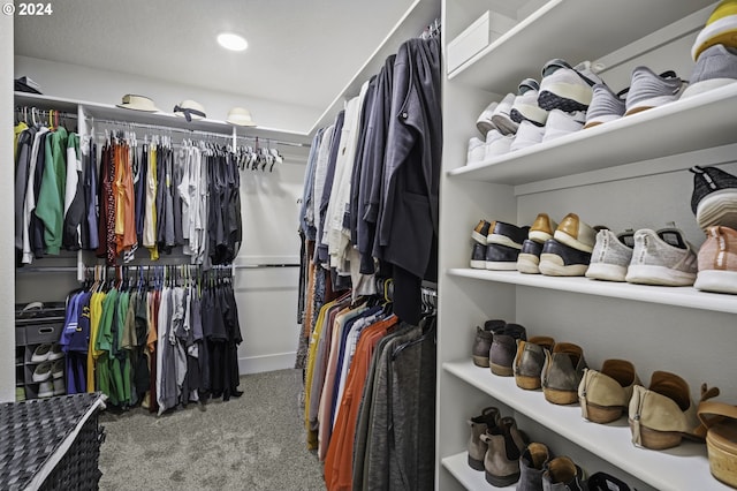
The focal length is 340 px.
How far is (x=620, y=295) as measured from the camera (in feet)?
2.16

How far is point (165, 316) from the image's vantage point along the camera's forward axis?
91.1 inches

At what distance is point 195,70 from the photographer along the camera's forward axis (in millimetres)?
2488

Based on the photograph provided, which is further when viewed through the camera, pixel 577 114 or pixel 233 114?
pixel 233 114

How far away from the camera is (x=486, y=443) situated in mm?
1073

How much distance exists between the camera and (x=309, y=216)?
1851 millimetres

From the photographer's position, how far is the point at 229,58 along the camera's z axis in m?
2.31

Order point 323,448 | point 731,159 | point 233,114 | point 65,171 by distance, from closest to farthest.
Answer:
point 731,159 < point 323,448 < point 65,171 < point 233,114

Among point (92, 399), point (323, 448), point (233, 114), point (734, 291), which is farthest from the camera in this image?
point (233, 114)

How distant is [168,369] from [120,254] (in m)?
0.90

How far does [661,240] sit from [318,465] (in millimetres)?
1764

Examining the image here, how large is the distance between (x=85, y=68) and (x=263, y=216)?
1624mm

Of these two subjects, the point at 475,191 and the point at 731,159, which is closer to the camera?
the point at 731,159

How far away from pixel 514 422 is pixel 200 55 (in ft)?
9.00

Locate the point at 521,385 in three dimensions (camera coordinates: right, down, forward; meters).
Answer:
(0.44, 0.41, 0.98)

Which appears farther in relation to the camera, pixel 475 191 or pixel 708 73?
pixel 475 191

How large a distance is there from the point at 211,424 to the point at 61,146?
6.55 ft

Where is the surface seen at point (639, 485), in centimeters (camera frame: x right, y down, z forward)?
(74, 65, 91)

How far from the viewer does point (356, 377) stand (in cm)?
133

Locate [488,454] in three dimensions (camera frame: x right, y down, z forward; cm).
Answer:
(37, 64, 103)

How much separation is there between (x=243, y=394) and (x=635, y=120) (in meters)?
2.75

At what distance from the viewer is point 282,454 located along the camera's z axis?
181 centimetres

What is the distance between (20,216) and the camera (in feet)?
6.54
